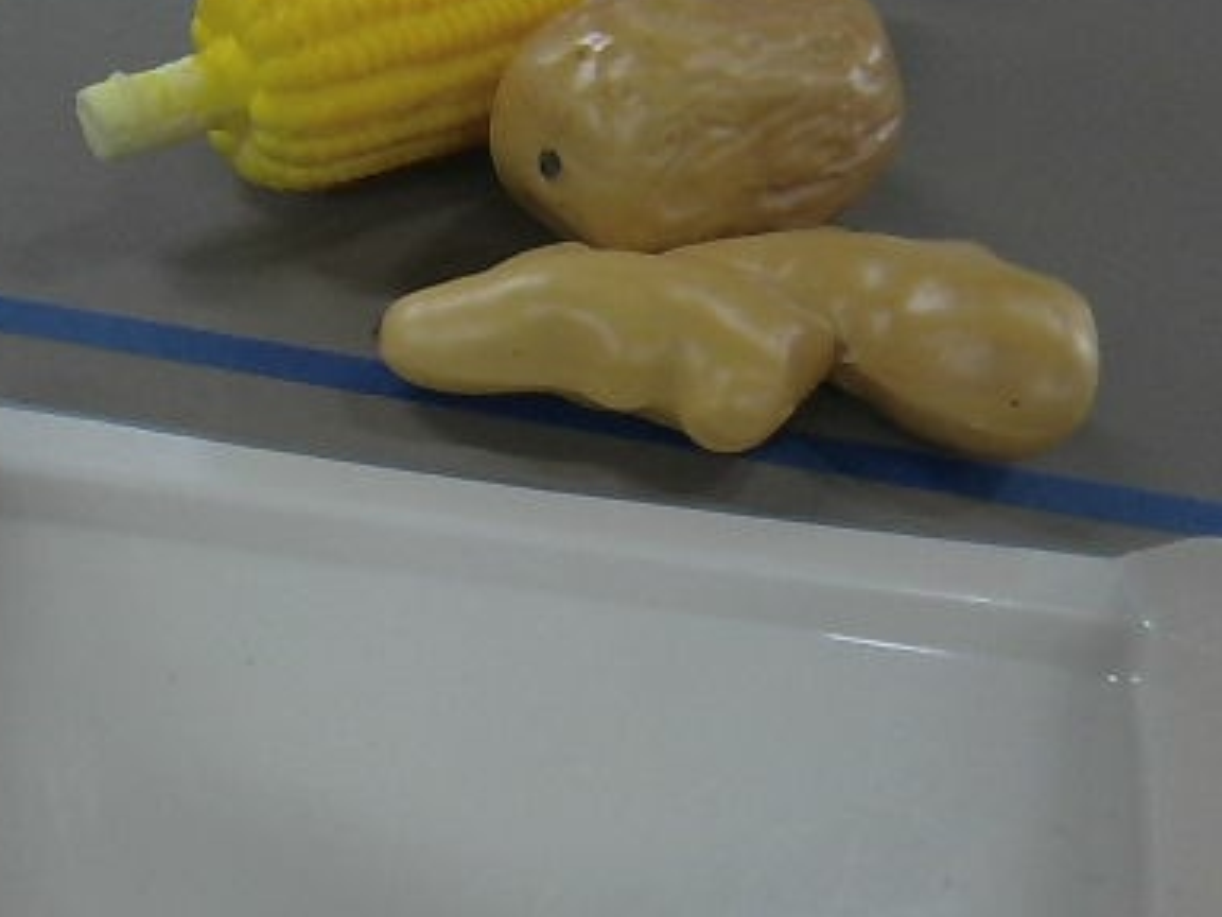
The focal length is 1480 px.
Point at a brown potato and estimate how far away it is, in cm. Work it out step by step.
Pixel: (704, 103)
Edges: (492, 136), (895, 70)
Apparent size = sqrt((895 - 492)^2 + (136 - 70)^2) = 408 px
True size ≈ 8.1 cm
Depth = focal length * true size / apparent size = 1480 * 8.1 / 408 = 29.4 cm
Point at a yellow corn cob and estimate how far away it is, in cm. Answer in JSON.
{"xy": [351, 49], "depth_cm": 29.1}
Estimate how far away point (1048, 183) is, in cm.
34.4
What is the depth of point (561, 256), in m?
0.277
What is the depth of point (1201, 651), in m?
0.247
